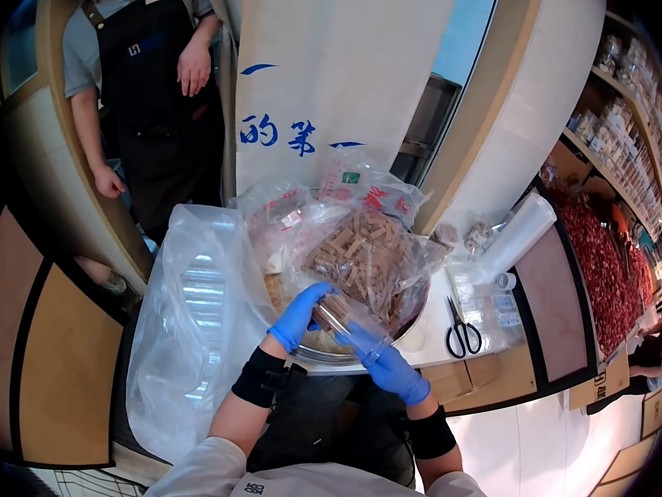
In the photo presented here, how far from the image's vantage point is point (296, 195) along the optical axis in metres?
0.663

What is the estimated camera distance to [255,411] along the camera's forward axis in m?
0.330

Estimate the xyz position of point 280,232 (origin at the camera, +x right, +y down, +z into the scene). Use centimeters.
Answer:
(-12.9, -4.2, 64.3)

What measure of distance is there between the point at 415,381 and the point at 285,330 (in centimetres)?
23.0

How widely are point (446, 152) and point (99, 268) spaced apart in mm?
1334

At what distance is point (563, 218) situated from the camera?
0.533m

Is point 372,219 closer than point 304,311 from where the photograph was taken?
No

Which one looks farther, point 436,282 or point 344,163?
point 436,282

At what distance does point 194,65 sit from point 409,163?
72.6cm

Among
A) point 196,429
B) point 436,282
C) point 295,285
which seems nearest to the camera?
point 196,429

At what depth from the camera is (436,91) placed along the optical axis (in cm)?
64.5

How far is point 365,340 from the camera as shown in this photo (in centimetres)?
38.9

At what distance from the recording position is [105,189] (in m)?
0.469

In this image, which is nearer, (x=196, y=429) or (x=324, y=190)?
(x=196, y=429)

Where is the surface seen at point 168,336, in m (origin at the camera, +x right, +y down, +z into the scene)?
(-0.320, 0.176, 0.407)

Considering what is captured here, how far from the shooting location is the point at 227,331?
1.352 ft

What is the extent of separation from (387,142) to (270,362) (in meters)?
0.655

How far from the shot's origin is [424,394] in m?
0.338

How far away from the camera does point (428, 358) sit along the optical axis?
21.13 inches

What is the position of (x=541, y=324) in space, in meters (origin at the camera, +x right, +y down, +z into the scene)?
(0.633, 0.228, 0.541)

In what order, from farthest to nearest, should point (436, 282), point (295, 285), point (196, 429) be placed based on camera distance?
point (436, 282) > point (295, 285) > point (196, 429)

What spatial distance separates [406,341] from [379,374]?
230 millimetres

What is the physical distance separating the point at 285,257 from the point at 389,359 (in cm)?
31.0
